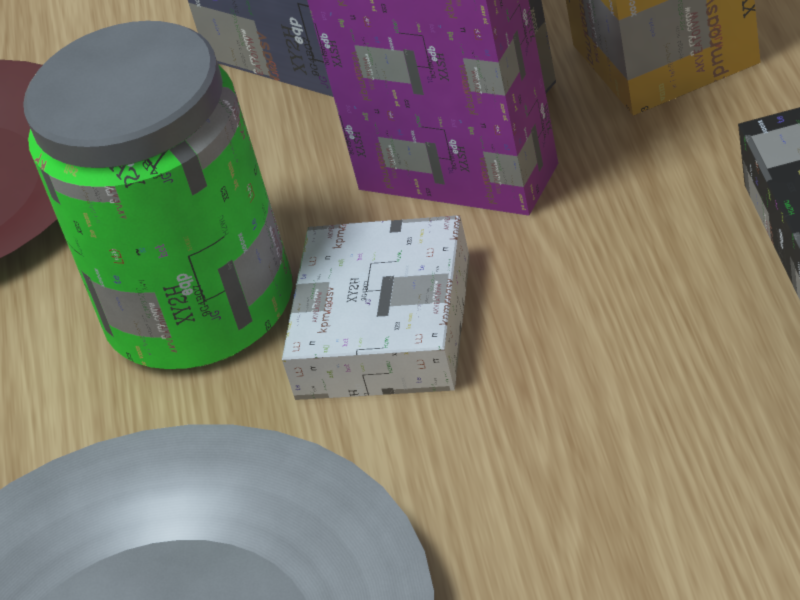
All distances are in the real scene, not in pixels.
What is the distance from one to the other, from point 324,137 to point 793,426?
0.301 metres

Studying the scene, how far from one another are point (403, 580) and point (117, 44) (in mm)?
260

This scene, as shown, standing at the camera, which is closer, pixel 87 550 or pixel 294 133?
pixel 87 550

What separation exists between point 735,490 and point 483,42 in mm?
219

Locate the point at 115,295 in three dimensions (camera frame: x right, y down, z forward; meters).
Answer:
(-0.121, -0.002, 0.898)

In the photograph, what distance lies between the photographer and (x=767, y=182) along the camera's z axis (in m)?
0.888

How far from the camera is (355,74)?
940mm

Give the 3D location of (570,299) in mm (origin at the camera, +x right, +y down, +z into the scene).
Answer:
(74, 0, 914)

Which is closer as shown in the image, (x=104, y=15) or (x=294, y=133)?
(x=294, y=133)

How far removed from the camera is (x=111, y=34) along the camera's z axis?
2.924ft

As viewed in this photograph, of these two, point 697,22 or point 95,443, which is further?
point 697,22

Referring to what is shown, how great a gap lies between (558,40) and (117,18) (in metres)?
0.249

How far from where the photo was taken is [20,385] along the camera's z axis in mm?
942

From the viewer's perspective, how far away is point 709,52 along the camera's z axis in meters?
0.989

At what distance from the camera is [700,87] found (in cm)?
100.0

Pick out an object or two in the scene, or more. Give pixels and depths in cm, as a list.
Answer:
- box [378, 309]: 89.4 cm

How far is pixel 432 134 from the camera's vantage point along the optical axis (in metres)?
0.946

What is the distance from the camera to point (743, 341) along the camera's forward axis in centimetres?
87.6
